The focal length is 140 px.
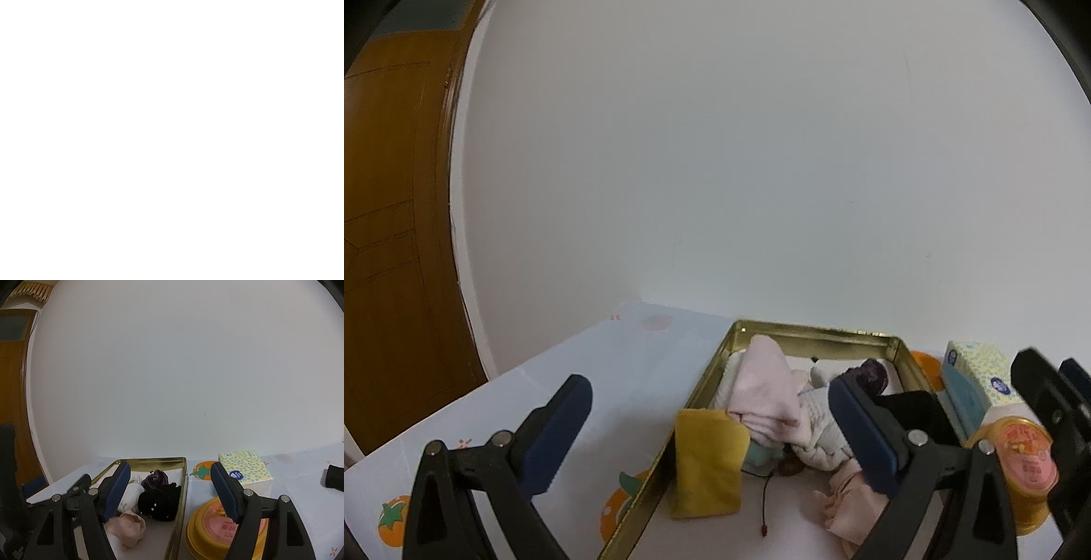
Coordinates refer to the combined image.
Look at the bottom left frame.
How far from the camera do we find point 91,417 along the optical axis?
44.4cm

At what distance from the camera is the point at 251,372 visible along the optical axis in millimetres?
273

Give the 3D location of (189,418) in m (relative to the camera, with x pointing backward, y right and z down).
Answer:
(-0.344, 0.043, -0.004)

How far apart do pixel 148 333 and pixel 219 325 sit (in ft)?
0.601

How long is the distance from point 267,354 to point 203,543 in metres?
0.370

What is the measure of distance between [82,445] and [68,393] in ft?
0.761

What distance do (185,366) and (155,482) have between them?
0.262 meters

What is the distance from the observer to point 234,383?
293 millimetres

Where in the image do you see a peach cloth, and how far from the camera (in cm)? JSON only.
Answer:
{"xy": [130, 525], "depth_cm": 13.9}

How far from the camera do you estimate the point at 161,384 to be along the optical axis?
34.5cm

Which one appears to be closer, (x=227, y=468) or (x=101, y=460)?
(x=227, y=468)

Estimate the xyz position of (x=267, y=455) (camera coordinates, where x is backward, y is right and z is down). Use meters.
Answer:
(-0.296, 0.253, 0.090)

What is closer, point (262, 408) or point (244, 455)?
point (244, 455)

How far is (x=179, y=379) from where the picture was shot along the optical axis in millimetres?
329

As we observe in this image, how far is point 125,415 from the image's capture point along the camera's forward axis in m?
0.397

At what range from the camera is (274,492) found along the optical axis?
0.168 m

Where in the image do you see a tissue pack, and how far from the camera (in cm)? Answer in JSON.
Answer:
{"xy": [245, 466], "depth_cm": 19.4}

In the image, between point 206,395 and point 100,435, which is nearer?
point 206,395

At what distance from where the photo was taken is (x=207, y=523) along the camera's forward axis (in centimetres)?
10.6

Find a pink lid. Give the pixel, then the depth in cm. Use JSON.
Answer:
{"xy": [213, 527], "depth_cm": 10.0}
